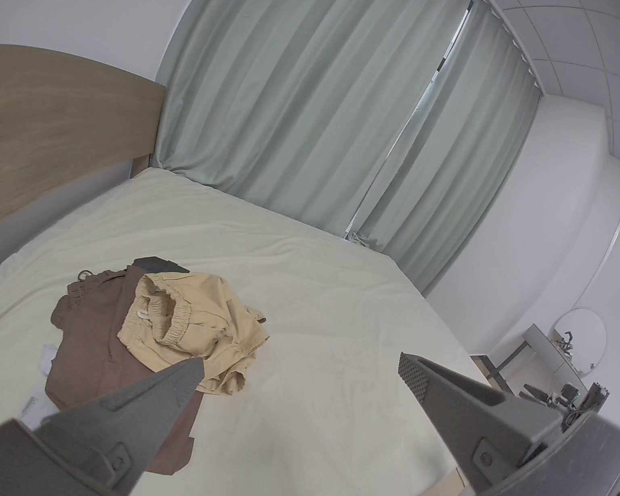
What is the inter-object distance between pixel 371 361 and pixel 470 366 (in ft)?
2.48

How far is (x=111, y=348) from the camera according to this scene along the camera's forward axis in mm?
219

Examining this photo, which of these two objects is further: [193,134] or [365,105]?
[365,105]

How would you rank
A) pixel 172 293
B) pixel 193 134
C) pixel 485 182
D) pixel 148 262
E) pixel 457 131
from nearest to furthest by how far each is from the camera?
pixel 172 293 < pixel 148 262 < pixel 193 134 < pixel 457 131 < pixel 485 182

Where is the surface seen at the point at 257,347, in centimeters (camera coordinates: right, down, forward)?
(-12.1, 23.0, 44.6)

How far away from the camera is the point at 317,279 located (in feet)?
2.87

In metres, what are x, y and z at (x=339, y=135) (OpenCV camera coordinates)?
(0.188, -0.705, 1.225)

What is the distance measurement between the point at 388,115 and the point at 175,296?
151.3 cm

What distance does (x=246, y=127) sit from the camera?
3.555ft

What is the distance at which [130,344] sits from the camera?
0.24 m

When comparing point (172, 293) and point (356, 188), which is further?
point (356, 188)

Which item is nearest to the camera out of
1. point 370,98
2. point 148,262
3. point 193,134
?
point 148,262

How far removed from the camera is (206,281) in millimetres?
450

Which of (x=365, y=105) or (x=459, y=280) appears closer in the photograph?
(x=365, y=105)

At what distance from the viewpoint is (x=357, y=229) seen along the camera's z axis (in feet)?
5.41

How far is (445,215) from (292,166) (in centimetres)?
139.3

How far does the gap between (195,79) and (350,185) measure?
1166mm

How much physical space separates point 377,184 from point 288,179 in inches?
25.37

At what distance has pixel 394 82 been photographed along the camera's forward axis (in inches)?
43.02

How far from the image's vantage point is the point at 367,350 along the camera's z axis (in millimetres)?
640

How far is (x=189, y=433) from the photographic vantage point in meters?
0.23

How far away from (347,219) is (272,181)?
0.62 meters

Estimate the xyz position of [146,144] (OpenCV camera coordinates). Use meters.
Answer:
(-0.865, -0.566, 0.863)
